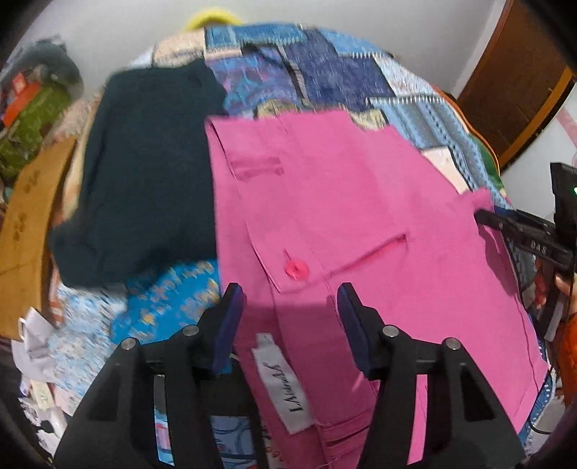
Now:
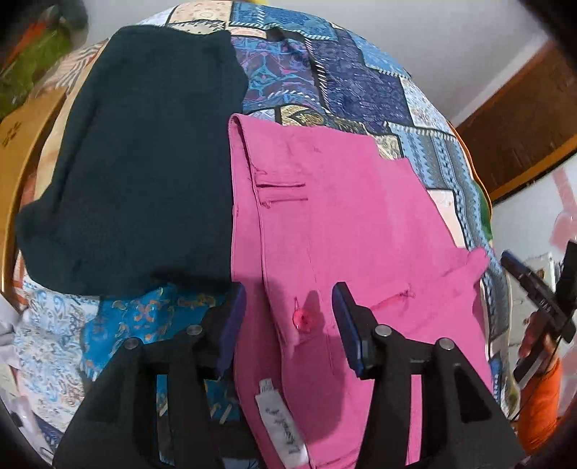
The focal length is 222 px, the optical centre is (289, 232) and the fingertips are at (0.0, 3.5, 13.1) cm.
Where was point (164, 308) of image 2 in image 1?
[175, 284]
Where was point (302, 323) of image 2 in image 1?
[295, 272]
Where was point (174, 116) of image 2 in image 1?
[168, 133]
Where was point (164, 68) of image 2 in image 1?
[156, 99]
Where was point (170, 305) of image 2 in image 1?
[179, 280]
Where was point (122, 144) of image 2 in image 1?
[129, 164]
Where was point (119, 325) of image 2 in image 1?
[140, 311]
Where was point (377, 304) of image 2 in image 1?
[373, 250]
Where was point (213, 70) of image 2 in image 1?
[196, 92]
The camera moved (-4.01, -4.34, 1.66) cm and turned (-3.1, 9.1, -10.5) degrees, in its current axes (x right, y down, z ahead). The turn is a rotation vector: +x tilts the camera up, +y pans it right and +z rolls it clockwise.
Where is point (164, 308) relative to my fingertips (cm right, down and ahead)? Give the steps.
Same point in image 1: (175, 284)
Lens distortion: too large to triangulate
Depth ≈ 14.9 cm
Right of the camera ≈ -9.9 cm
Down from the camera ≈ 6.1 cm
Offset = (right, down, depth) - fingertips = (-9.9, 6.1, 14.9) - (0.0, 3.5, 13.1) = (-9.9, 2.6, 1.8) cm
Between the fingers? no
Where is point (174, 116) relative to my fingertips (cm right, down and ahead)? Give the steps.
Same point in image 1: (168, 133)
Lens distortion: too large to triangulate
Depth ≈ 15.4 cm
Right of the camera ≈ -9.9 cm
Down from the camera ≈ -10.0 cm
Offset = (right, down, depth) - fingertips = (-9.9, -10.0, 15.4) - (0.0, 3.5, 13.1) = (-9.9, -13.5, 2.3) cm
Between the fingers? no
